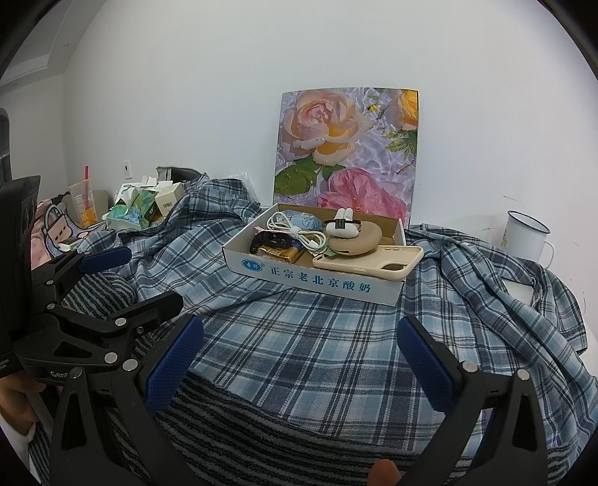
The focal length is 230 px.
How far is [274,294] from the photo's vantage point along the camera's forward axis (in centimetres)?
28.4

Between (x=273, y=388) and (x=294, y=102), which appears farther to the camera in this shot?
(x=294, y=102)

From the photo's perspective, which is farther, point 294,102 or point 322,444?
point 294,102

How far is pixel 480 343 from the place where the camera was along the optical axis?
0.580 ft

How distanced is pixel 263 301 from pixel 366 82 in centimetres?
45.7

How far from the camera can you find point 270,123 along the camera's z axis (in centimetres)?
49.3

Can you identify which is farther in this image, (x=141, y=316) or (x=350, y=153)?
(x=350, y=153)

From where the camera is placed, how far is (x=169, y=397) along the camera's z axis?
63 mm

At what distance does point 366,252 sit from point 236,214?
282 mm

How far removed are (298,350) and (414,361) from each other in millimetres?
139

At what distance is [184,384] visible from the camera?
0.153 m

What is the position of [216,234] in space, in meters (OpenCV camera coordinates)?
(-0.151, -0.029, 0.405)

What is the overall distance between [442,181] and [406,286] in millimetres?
273

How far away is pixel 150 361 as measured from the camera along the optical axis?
64 millimetres

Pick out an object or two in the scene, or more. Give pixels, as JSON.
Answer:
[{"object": "orange drink cup", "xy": [84, 201]}]

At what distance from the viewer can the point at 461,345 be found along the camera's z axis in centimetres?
18.3

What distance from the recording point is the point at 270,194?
582 mm

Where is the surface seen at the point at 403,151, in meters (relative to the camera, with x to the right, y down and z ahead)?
(0.193, -0.180, 0.363)
